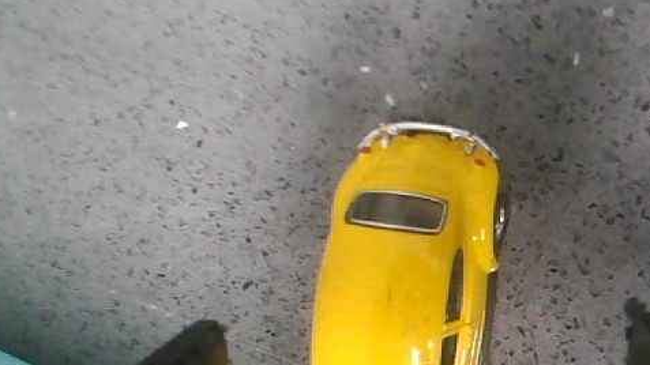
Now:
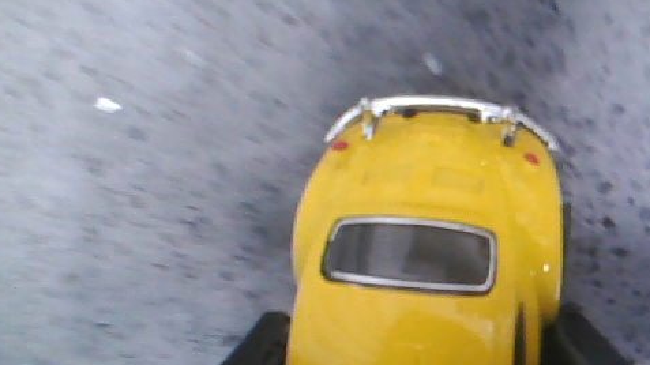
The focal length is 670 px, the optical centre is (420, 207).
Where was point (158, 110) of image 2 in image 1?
[215, 129]
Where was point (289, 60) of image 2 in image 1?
[300, 97]
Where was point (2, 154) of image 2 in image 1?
[109, 157]
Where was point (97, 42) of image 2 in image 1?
[180, 85]
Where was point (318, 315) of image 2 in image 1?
moved
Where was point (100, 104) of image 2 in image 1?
[177, 124]
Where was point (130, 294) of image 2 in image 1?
[183, 253]
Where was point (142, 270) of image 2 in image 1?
[193, 236]
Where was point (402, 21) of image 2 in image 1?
[370, 74]
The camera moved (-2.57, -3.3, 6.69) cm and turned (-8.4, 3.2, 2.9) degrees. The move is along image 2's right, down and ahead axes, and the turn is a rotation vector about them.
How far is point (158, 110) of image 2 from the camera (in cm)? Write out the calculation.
Same point in image 1: (215, 129)
Lens distortion: small
Without the rotation = (215, 129) rotated by (8.4, -3.2, -2.9) degrees = (160, 37)
Parallax in y = 37 - 110 = -73 px
Pixels from centre = 37 - 207 = -170 px
Depth = (focal length * move down - pixels from centre * move ahead) / parallax = (670 * (-3.3) - (-170) * 6.69) / (-73) = (-2211 - (-1137.3)) / (-73) = -1073.7 / (-73) = 14.7 cm
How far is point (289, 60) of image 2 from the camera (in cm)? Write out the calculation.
Same point in image 1: (300, 97)
Lens distortion: small
Without the rotation = (300, 97) rotated by (8.4, -3.2, -2.9) degrees = (248, -2)
Parallax in y = -2 - 60 = -62 px
Pixels from centre = -2 - 207 = -209 px
Depth = (focal length * move down - pixels from centre * move ahead) / parallax = (670 * (-3.3) - (-209) * 6.69) / (-62) = (-2211 - (-1398.21)) / (-62) = -812.79 / (-62) = 13.1 cm
